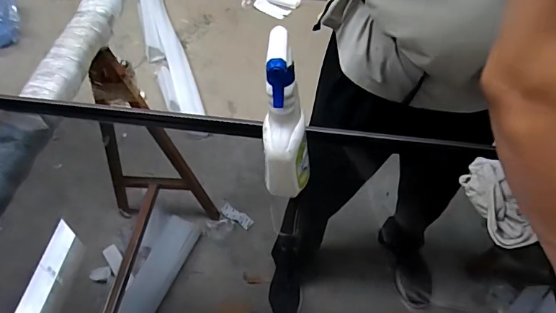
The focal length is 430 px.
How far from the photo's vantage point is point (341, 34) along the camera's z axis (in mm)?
773

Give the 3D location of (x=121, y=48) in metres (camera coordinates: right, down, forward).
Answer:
(-0.950, -0.653, 2.593)

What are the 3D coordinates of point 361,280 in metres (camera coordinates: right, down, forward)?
(0.269, 0.400, 1.384)

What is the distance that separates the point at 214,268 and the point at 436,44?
1142mm

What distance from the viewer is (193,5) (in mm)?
2509

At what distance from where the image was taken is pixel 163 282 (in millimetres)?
1444

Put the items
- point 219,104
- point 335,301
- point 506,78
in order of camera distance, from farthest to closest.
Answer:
point 219,104, point 335,301, point 506,78

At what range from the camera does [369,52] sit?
73.0 cm

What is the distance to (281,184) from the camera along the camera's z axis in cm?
59.0

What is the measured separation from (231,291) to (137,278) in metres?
0.32

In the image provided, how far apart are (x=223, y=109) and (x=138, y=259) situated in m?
0.87

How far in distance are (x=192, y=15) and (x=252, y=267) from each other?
1647 mm

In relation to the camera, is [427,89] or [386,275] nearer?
[427,89]

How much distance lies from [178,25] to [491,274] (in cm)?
202.4

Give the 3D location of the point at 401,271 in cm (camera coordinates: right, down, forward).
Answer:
(40.3, 37.5, 139.7)

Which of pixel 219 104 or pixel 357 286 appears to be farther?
pixel 219 104

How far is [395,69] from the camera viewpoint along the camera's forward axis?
735mm

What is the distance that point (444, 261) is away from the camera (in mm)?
1412

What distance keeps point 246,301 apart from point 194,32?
1.66 m

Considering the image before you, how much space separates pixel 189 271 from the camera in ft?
4.85

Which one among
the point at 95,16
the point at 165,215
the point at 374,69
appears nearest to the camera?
the point at 374,69

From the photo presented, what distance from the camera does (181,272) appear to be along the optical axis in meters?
1.48
